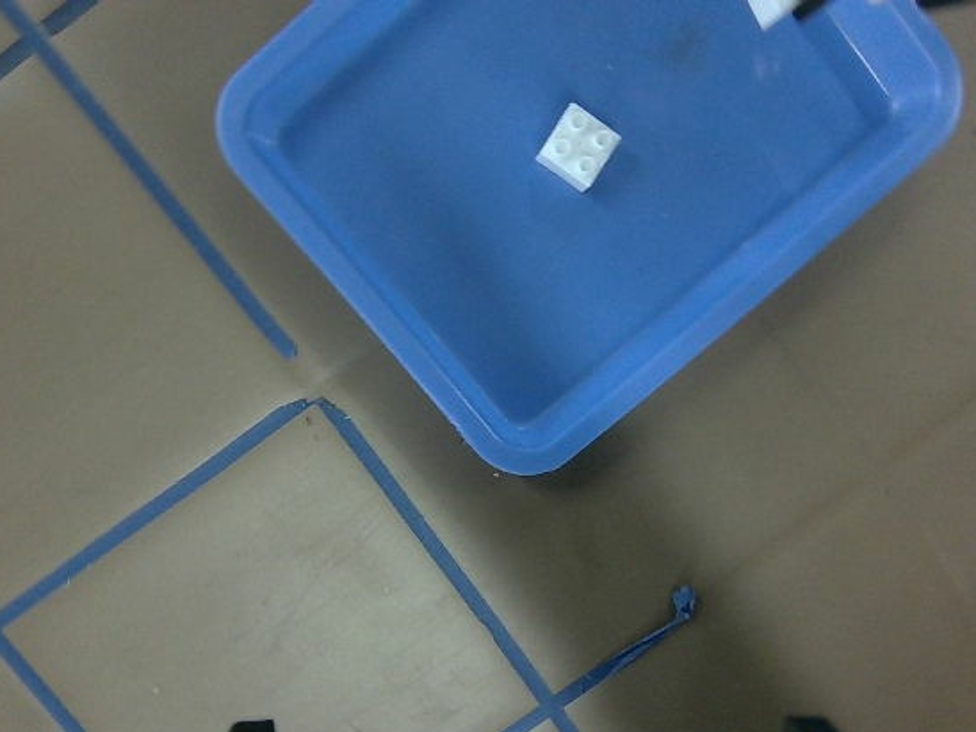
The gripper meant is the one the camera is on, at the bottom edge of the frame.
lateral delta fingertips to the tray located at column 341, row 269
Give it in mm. left: 80
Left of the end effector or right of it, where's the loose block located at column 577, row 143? right
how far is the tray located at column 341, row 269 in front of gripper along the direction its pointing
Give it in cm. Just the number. 28.3
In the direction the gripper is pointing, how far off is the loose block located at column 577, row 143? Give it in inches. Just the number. 12.2
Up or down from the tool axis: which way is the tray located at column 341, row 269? up
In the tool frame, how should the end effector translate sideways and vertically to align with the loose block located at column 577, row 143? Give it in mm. right: 47, up: 183
